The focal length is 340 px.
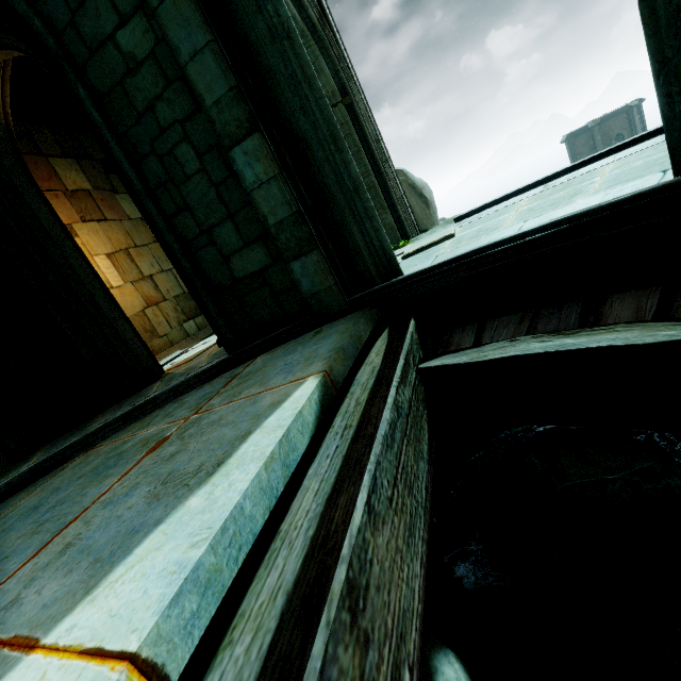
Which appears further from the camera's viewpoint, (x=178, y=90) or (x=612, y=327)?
(x=178, y=90)

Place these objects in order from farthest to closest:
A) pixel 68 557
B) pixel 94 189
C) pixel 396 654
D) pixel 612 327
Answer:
pixel 94 189 → pixel 612 327 → pixel 68 557 → pixel 396 654

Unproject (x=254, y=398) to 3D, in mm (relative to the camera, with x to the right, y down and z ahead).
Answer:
(-629, 426, 2500)

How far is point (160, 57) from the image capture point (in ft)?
10.5

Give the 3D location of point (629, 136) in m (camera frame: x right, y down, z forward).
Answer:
(29.83, -21.04, 35.16)

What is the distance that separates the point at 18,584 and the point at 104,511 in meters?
0.41

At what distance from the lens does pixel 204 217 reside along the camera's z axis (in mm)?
3734

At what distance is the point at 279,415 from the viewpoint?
198cm

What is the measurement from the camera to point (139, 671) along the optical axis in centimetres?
92

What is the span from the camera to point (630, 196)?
2.22 metres

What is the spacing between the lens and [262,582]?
1.16m

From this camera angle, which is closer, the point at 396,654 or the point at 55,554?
the point at 396,654

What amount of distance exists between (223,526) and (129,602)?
0.34m

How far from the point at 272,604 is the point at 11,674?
85cm

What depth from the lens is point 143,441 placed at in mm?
2891

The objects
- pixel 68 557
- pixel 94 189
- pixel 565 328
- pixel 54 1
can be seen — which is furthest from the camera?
pixel 94 189

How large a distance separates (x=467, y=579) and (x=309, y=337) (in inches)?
117

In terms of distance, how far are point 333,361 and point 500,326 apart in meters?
1.44

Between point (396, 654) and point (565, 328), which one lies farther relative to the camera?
point (565, 328)

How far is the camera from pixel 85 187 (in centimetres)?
792

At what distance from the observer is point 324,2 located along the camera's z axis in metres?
6.87

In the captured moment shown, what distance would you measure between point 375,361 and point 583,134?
4835 centimetres

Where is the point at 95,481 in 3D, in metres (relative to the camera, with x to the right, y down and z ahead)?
(-1.79, 1.03, 2.49)
